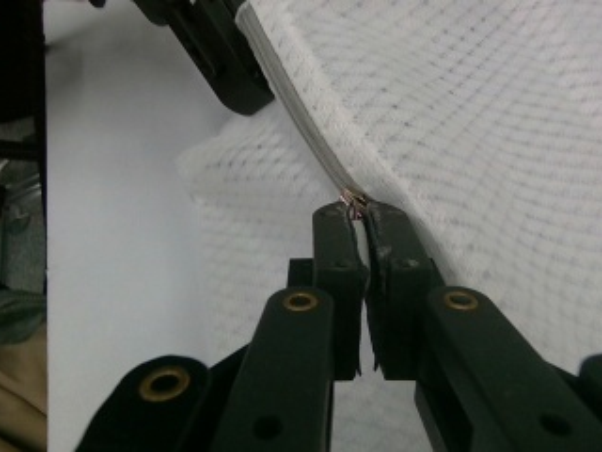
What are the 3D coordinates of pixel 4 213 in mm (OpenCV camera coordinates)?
(-851, -35, 1237)

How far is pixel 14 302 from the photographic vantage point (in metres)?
0.343

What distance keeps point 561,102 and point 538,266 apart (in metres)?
0.078

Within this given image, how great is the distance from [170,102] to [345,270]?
0.591ft

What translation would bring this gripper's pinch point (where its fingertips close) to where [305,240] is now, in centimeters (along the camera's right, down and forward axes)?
(-1.5, -0.3, 4.1)

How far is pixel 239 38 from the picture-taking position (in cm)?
14.9

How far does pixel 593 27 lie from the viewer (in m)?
0.154

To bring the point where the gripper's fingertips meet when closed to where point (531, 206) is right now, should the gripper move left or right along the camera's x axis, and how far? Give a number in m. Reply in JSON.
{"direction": "right", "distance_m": 0.054}

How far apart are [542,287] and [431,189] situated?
0.040 metres

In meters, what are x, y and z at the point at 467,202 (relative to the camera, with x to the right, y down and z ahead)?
(0.045, -0.006, 0.106)

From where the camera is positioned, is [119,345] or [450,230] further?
[119,345]

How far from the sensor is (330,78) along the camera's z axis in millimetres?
109

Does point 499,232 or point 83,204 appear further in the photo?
point 83,204

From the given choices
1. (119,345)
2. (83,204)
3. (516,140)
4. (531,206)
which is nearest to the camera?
(531,206)

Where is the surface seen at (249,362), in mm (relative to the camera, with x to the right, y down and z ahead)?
(-7, 19, 59)

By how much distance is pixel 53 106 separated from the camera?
25.8 centimetres

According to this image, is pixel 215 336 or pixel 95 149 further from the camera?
pixel 95 149

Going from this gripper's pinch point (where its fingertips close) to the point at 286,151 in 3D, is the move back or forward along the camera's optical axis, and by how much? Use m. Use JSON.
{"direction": "forward", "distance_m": 0.042}

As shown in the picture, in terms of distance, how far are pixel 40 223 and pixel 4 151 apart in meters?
0.203

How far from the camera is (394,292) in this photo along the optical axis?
0.077m

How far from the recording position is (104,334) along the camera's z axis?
16.9 cm

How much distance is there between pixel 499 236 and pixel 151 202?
150 millimetres

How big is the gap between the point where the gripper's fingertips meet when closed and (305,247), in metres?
0.042

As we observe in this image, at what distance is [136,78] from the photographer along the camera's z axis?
0.243 metres

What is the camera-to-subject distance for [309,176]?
0.484 feet

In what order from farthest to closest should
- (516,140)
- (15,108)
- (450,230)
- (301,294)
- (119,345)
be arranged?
1. (15,108)
2. (119,345)
3. (516,140)
4. (450,230)
5. (301,294)

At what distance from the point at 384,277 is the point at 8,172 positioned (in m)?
1.549
